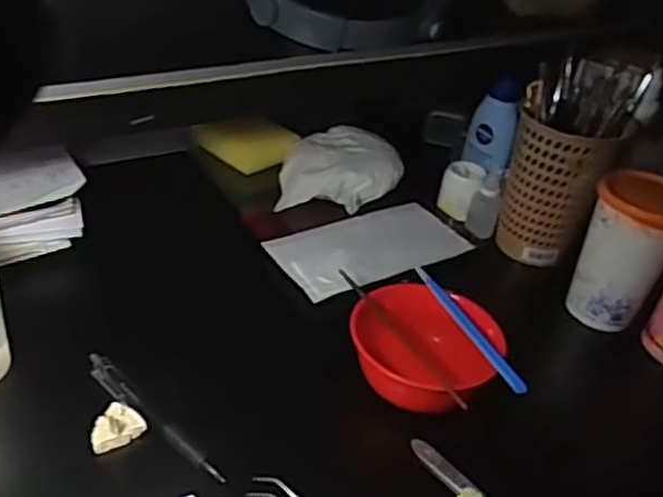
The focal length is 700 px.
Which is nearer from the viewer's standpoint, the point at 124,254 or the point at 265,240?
the point at 265,240

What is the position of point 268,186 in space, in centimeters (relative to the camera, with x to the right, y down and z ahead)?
(-6.7, -6.6, 73.6)

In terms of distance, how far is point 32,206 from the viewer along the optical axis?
0.59 metres

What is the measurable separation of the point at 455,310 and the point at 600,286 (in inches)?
6.13

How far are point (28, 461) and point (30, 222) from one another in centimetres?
19.9

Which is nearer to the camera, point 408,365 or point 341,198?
point 408,365

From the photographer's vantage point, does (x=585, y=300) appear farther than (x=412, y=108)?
No

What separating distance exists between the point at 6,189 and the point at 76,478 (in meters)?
0.26

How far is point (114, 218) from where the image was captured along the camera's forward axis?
2.505 ft

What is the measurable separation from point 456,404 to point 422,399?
24 mm

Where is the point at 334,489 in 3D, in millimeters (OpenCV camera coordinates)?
(3, 200, 580)

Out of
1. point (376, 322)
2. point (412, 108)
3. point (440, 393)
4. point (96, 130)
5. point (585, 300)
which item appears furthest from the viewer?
point (412, 108)

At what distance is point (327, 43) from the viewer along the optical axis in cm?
59.8

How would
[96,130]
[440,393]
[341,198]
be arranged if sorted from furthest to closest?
[96,130] → [341,198] → [440,393]

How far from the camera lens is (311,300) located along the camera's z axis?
598 millimetres

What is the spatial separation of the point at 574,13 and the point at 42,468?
26.19 inches

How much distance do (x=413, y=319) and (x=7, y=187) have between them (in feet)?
1.26

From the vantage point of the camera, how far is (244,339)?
0.66 m

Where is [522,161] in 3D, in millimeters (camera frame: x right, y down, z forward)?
(176, -81, 657)

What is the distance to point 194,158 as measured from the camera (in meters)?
0.78

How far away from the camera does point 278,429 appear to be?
24.45 inches

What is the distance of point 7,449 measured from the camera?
53.5cm

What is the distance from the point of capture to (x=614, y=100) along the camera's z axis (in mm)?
664
